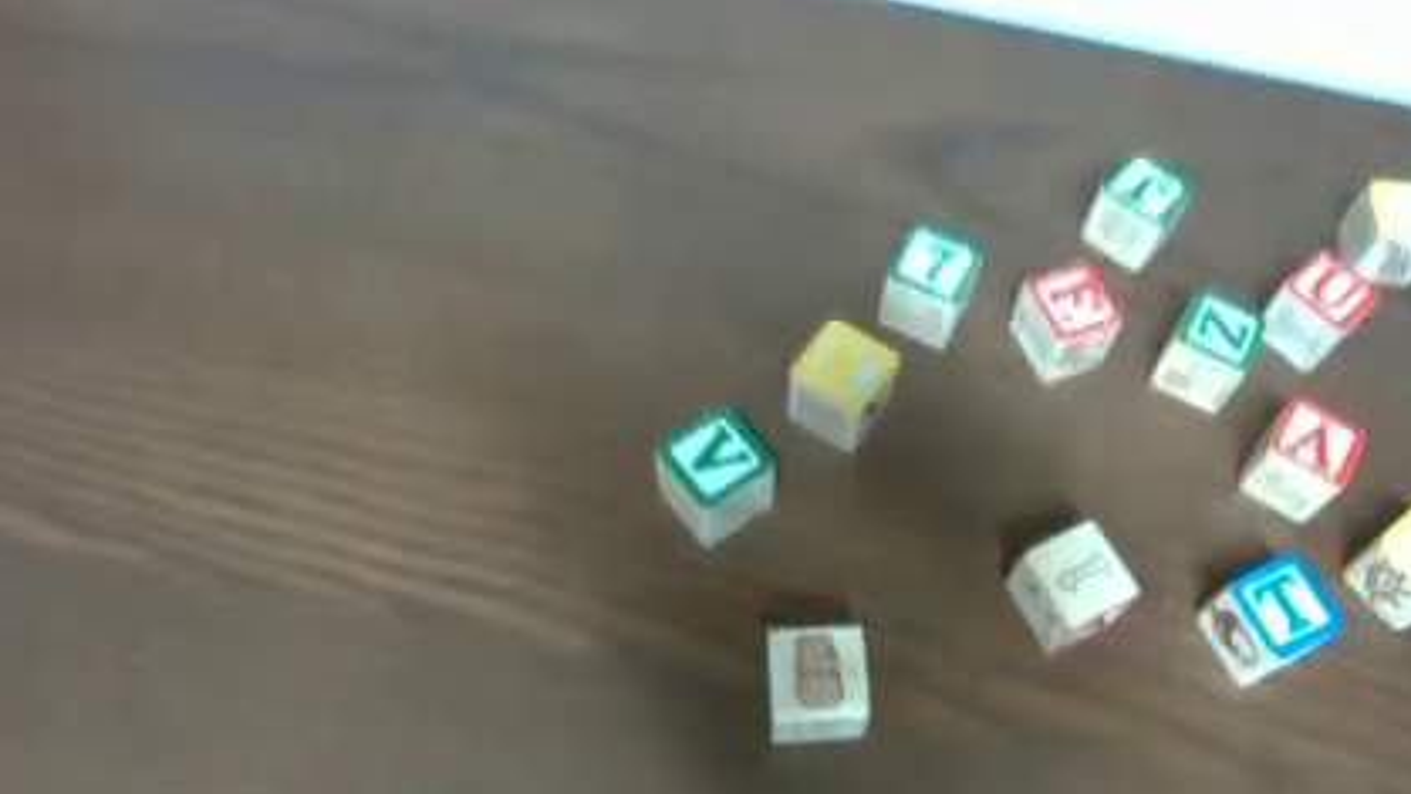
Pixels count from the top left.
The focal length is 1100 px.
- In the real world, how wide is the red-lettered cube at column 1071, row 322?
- 40 millimetres
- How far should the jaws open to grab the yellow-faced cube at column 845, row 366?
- 36 millimetres
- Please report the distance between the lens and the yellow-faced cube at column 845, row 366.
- 396 millimetres
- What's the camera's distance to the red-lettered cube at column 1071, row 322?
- 415 millimetres
